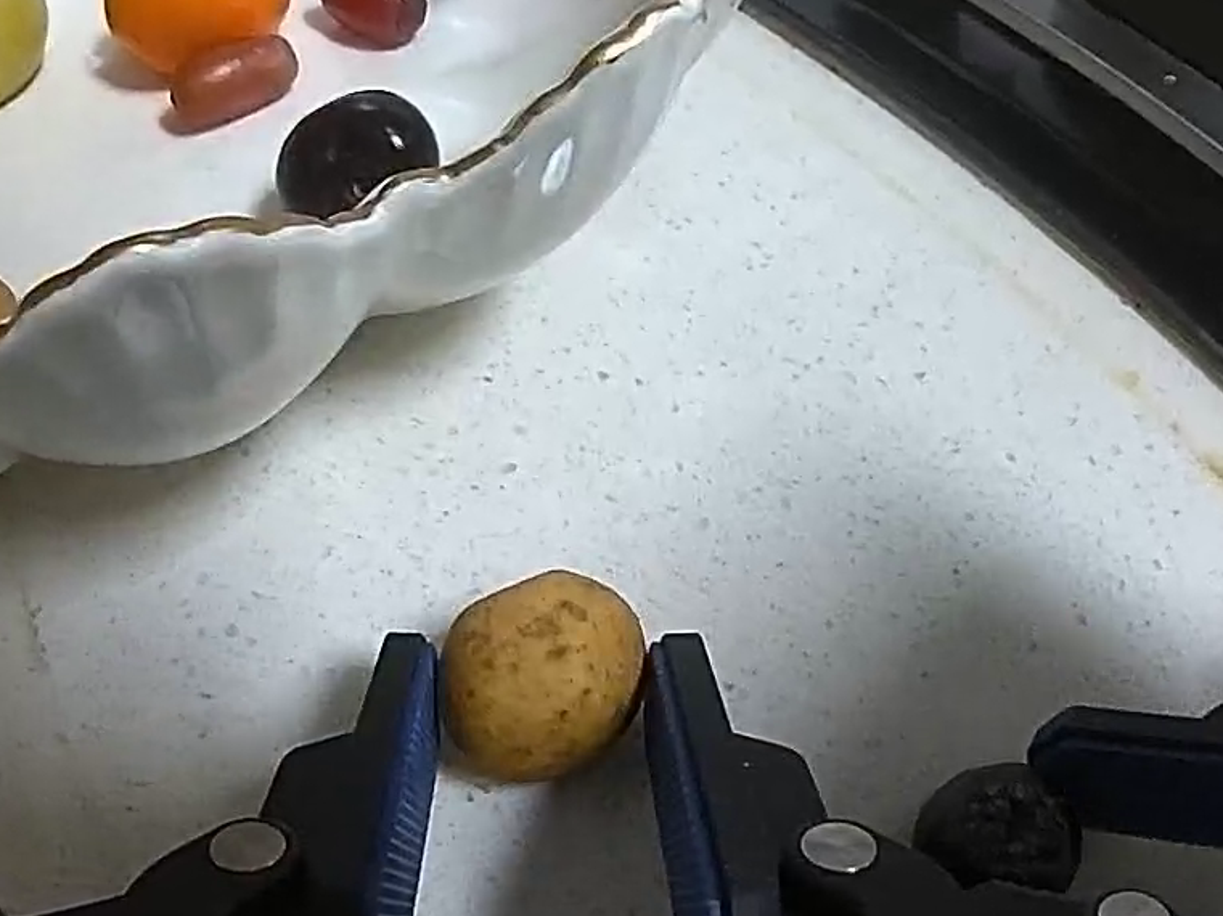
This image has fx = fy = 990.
1. With respect to the white scalloped bowl at [552, 187], what is the relative position of the small tan round fruit at [542, 678] along the camera's left/right, up/down and forward/back axes?
(A) left 0.0 in, up 2.3 in, back 0.6 in (B) left 0.0 in, down 2.3 in, back 0.6 in
B
2. Is the width of the small tan round fruit at [542, 678] smaller than 0.5 in?
(A) Yes (B) No
B
